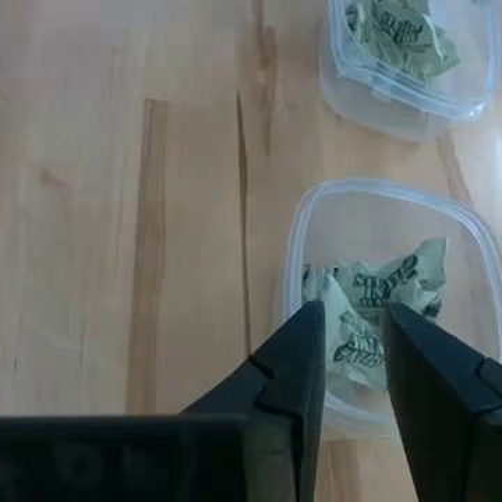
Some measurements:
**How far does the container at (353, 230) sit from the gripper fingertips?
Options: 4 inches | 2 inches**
4 inches

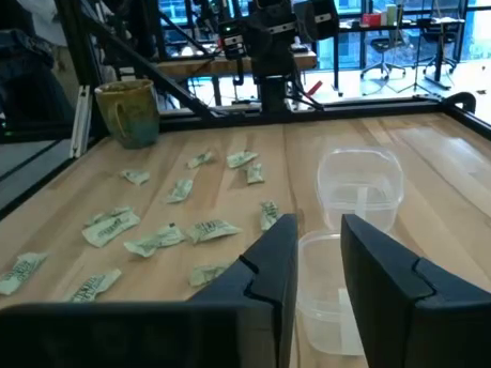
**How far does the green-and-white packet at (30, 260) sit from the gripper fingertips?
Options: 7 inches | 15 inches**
15 inches

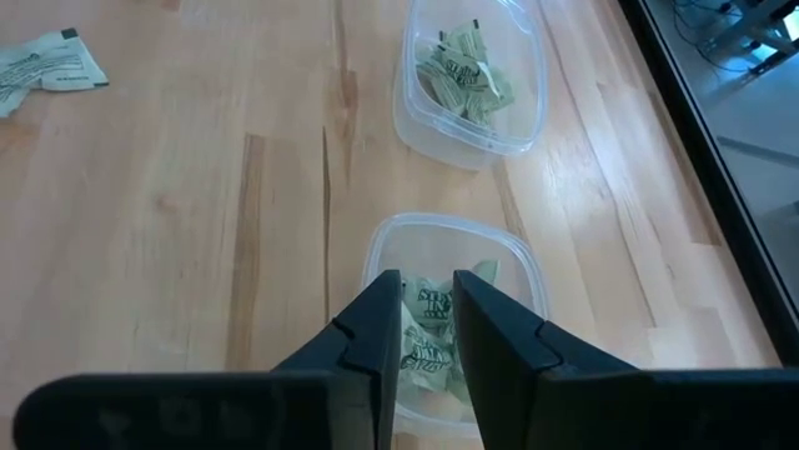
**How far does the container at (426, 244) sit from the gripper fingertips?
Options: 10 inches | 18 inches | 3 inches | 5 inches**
3 inches

